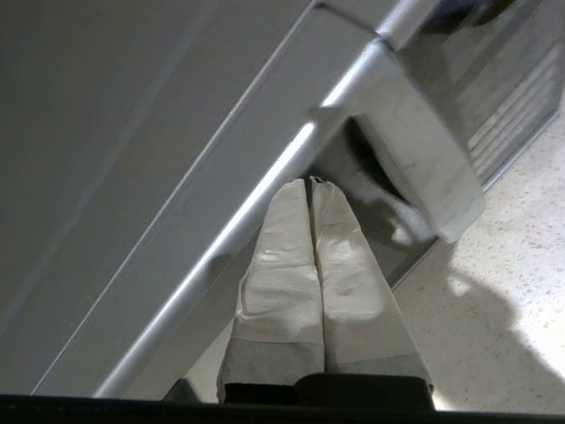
> How far is pixel <325, 88> away from pixel <220, 201>?
[A] 6.8 cm
[B] 4.8 cm
B
> Distance of pixel <41, 271> from the lens?
[A] 36.8 cm
[B] 77.9 cm
[C] 17.4 cm
[D] 8.2 cm
C
> Is the distance from the camera to pixel <95, 298> greater than the distance to pixel <325, 88>?
[A] Yes
[B] No
A
> What distance is pixel <106, 62> from the camera at?
[A] 17.6 cm
[B] 3.9 cm
[C] 8.2 cm
[D] 37.4 cm
A
> Figure out whether pixel <220, 201> or pixel <89, 248> is nearer the camera.
[A] pixel <89, 248>
[B] pixel <220, 201>
B
> Give me the direct distance from pixel <41, 271> to pixel <106, 62>.
[A] 5.4 cm
[B] 19.8 cm
[C] 10.3 cm
C
> Give the 3D distance separating pixel <548, 370> and pixel <89, 248>.
[A] 71.6 cm
[B] 33.1 cm
B
> Estimate the distance from the camera to pixel <548, 370>.
[A] 92.3 cm
[B] 29.1 cm
[C] 51.9 cm
B
